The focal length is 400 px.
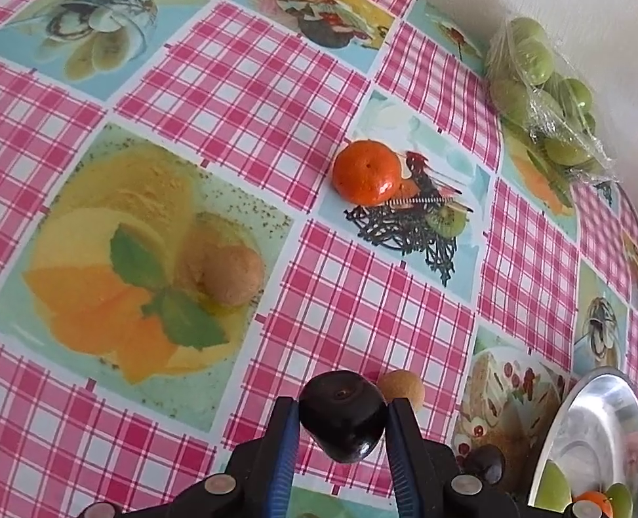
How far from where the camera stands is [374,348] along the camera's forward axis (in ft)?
0.680

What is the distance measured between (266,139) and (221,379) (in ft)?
0.434

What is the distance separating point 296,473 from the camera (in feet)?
0.549

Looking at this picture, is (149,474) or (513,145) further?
(513,145)

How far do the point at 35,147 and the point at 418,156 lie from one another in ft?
0.778

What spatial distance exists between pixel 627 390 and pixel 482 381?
0.177 metres

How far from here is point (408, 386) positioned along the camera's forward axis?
184 millimetres

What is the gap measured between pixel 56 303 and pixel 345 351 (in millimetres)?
142

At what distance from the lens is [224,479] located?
7.9cm

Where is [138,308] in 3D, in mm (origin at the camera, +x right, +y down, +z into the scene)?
(-80, 20, 164)

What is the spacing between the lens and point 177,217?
0.606 feet

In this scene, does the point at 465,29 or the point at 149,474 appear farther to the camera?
the point at 465,29

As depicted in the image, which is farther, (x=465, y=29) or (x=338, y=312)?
(x=465, y=29)

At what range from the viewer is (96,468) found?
133 millimetres

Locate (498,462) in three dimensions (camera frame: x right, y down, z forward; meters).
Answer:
(0.105, 0.117, 0.195)

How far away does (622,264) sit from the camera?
0.376 m

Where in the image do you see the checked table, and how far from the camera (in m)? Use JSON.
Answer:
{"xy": [226, 83], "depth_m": 0.222}

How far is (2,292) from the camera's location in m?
0.138

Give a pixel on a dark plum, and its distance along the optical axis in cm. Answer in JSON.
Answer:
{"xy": [344, 425], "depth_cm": 11.2}
